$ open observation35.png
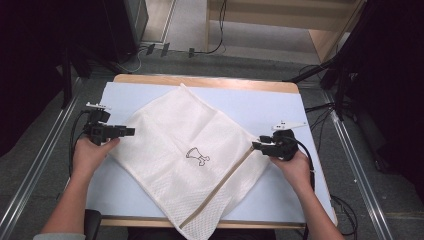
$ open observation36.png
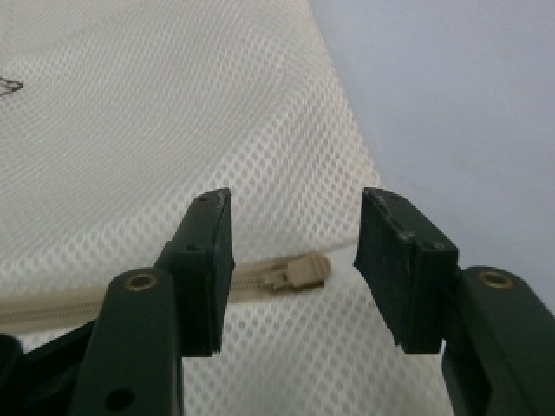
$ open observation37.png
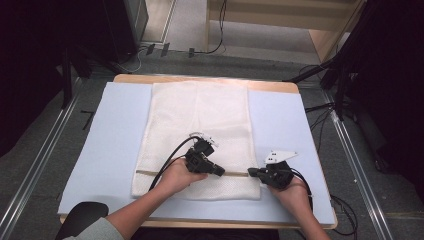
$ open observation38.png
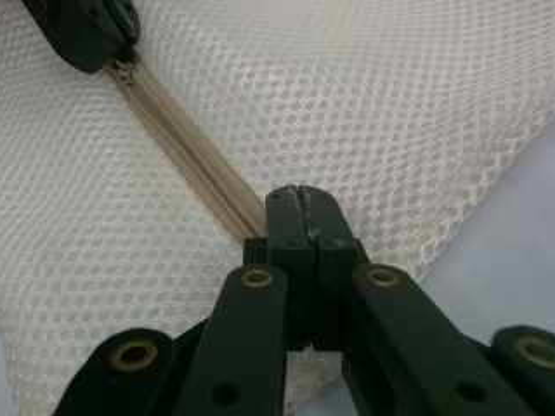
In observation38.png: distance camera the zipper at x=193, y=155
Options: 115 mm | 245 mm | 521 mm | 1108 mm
115 mm

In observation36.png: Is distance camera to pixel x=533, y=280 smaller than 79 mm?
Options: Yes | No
No

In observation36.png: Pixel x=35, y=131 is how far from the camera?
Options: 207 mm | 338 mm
207 mm

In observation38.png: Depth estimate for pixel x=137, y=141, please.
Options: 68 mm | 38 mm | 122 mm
122 mm

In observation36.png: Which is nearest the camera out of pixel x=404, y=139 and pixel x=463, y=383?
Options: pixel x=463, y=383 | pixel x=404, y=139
pixel x=463, y=383

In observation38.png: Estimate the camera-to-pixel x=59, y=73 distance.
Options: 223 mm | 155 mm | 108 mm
155 mm

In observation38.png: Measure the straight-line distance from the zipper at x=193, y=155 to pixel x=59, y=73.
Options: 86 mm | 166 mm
86 mm

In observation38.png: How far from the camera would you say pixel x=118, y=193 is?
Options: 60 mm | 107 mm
107 mm

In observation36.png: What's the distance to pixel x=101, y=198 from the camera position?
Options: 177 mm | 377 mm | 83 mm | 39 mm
177 mm

